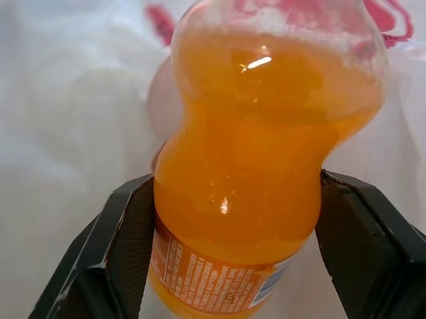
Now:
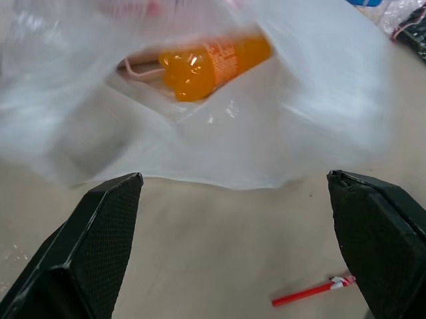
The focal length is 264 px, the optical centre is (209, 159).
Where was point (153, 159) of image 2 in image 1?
out of view
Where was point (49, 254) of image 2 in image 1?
on the gripper
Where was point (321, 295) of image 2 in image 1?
out of view
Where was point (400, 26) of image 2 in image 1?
out of view
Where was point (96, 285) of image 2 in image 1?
on the gripper
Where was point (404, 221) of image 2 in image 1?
on the gripper
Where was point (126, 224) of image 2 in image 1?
on the gripper
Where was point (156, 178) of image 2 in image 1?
out of view
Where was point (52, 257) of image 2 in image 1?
on the gripper
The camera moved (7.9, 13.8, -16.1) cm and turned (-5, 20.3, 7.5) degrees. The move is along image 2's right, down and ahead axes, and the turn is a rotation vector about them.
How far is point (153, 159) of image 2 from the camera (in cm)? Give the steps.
Same point in image 1: out of view, so can't triangulate
Depth by eye ≈ 22.6 cm
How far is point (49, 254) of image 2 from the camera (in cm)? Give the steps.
Same point in image 1: it moves with the camera, so can't triangulate
Depth by eye ≈ 5.8 cm
